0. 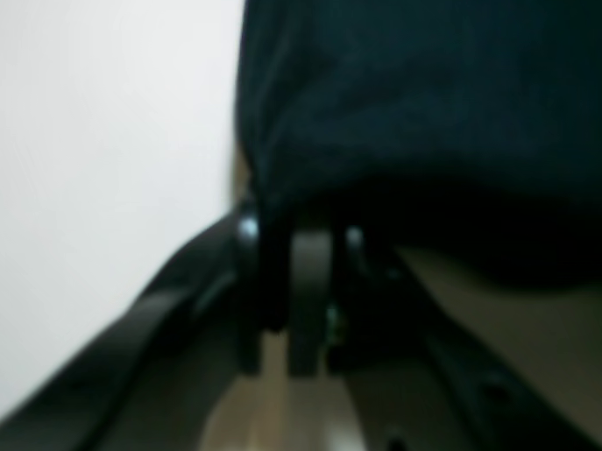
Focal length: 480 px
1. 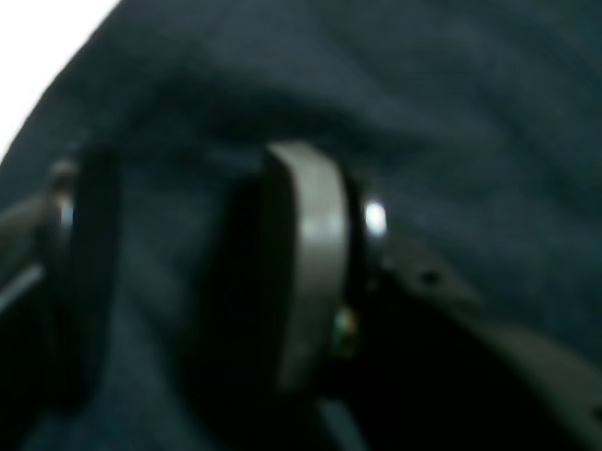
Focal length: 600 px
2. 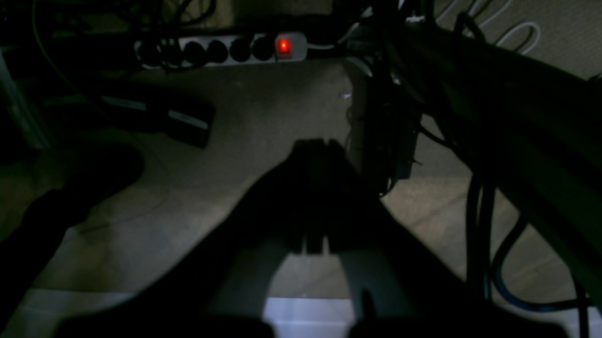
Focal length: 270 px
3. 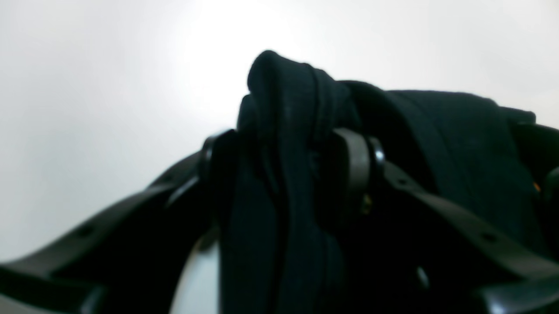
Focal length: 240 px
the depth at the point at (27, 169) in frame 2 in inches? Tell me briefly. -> Depth: 31.8 inches.
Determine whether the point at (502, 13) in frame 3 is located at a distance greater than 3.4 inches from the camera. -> Yep.
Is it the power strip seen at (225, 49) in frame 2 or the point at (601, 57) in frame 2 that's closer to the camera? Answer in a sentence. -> The power strip seen at (225, 49) in frame 2 is the nearer one.
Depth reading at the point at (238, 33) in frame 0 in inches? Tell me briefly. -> Roughly 6.1 inches from the viewpoint.
